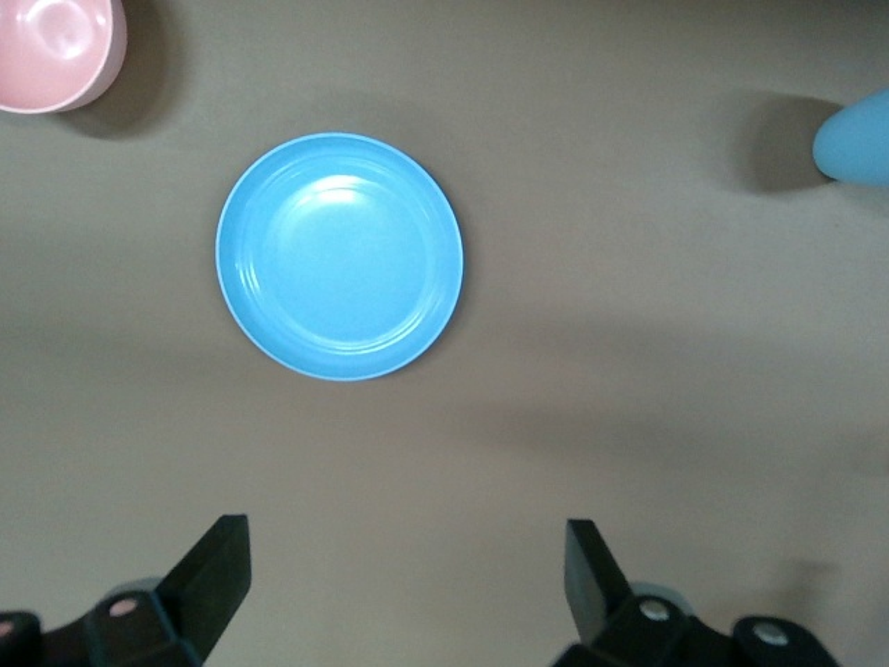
For alignment with the tipped blue cup at 854,138, the direction of travel is right.
The gripper is lined up with the blue plate at 339,256 once it moves 0.077 m left and 0.092 m up.
For the arm to point straight at the tipped blue cup at 854,138, its up/down shift in the gripper's own frame is 0.176 m up.
